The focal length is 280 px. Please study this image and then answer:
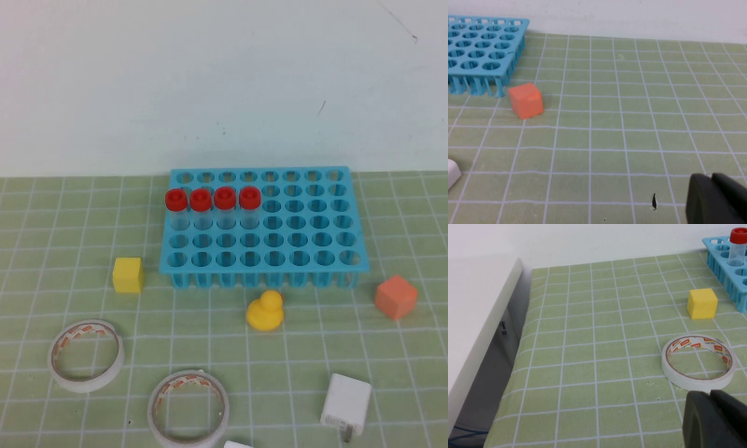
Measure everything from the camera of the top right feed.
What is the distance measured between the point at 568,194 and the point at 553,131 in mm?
109

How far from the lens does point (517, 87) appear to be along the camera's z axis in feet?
1.387

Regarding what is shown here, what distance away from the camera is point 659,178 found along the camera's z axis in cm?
35.4

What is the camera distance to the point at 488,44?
51.4cm

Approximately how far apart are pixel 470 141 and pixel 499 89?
3.98 inches

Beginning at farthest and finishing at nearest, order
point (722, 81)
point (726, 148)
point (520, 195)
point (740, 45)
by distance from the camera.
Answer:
point (740, 45) → point (722, 81) → point (726, 148) → point (520, 195)

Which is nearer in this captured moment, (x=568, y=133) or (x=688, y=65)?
(x=568, y=133)

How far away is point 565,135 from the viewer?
40.3 cm

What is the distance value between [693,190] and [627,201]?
23.2 centimetres

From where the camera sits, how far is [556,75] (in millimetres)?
519

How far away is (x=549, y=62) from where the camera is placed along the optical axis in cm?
55.4

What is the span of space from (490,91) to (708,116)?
35.0cm

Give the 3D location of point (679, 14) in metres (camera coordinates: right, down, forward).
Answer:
(0.187, -0.225, 0.623)

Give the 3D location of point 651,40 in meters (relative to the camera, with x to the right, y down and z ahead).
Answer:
(0.132, -0.174, 0.644)

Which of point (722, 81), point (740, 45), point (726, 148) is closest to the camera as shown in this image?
point (726, 148)

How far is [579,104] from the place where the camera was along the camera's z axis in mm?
458

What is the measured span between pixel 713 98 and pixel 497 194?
0.379 meters

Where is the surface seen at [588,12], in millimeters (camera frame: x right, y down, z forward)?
(-10, -228, 619)

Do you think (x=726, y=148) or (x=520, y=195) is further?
(x=726, y=148)

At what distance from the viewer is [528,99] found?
16.01 inches

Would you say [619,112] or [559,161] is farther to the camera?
[619,112]

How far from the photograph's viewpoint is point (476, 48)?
0.489m

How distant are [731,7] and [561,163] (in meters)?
0.515
